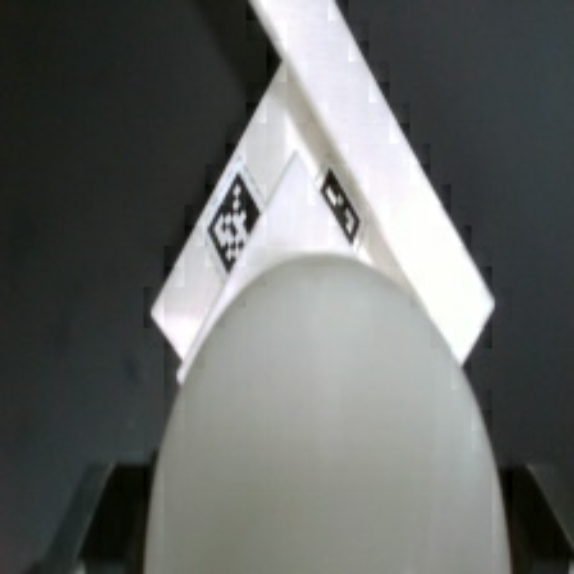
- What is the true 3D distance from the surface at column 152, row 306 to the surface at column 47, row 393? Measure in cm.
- I get 6 centimetres.
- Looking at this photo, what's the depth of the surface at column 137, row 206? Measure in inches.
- The surface at column 137, row 206 sits about 7 inches away.
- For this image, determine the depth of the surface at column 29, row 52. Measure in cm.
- That's 18 centimetres.
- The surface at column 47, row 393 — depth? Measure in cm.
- It's about 20 centimetres away.
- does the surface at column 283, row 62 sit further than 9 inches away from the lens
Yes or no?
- no
